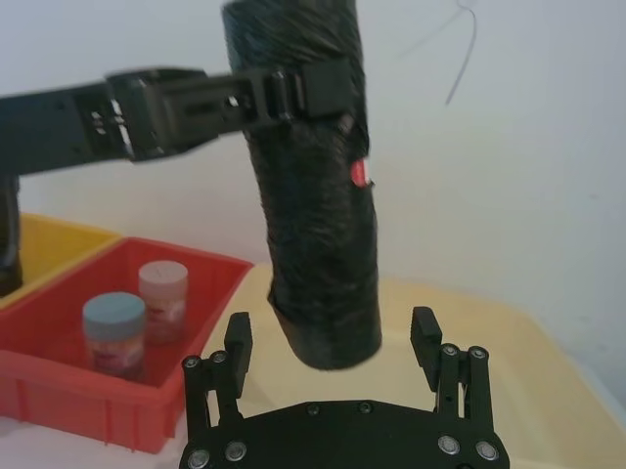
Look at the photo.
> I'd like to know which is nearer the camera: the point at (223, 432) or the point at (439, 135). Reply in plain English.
Of the point at (223, 432) and the point at (439, 135), nearest the camera position is the point at (223, 432).
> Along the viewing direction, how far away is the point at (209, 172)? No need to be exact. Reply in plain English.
In camera coordinates, the point at (209, 172) has a depth of 50 centimeters.
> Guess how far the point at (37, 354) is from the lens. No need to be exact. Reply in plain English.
By my estimate, the point at (37, 354) is 37 centimeters from the camera.
